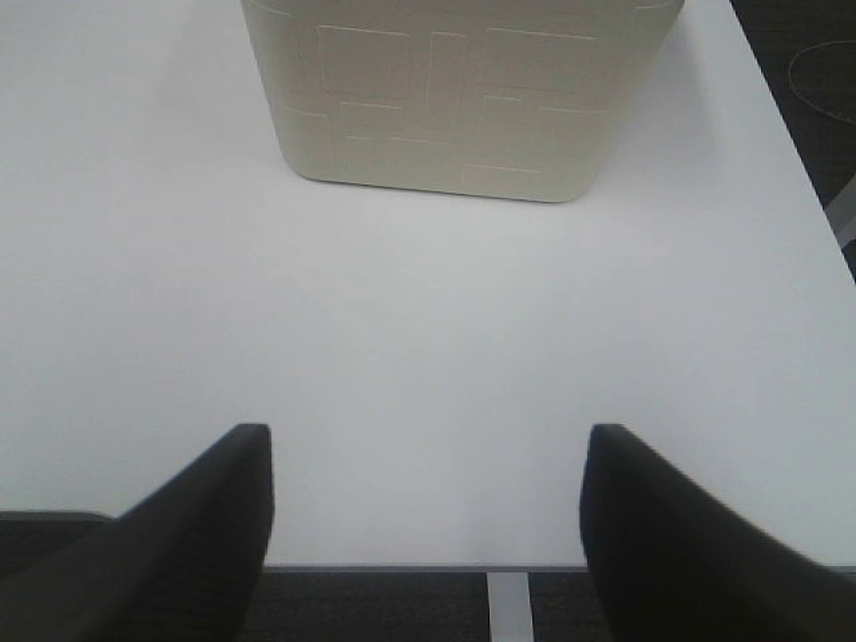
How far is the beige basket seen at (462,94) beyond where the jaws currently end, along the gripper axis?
approximately 28.7 cm
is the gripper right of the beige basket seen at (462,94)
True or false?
false
